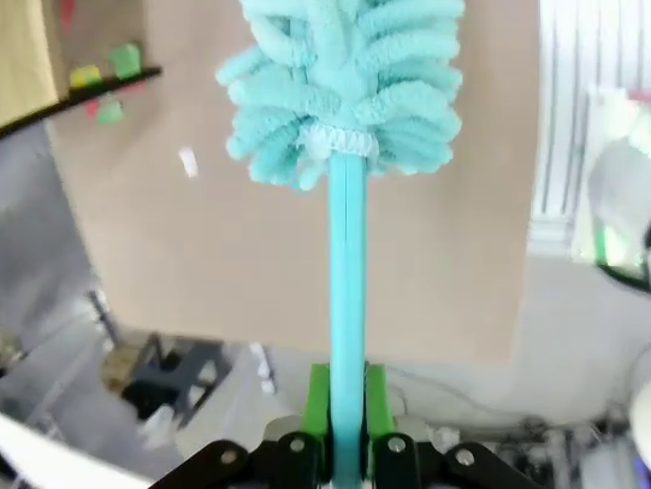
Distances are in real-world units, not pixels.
line length pixel (x=105, y=177) to pixel (x=641, y=4): 74cm
pixel (x=48, y=302) camera range: 230cm
pixel (x=596, y=432) camera distance: 161cm
camera-to-pixel (x=105, y=177) distance: 53cm
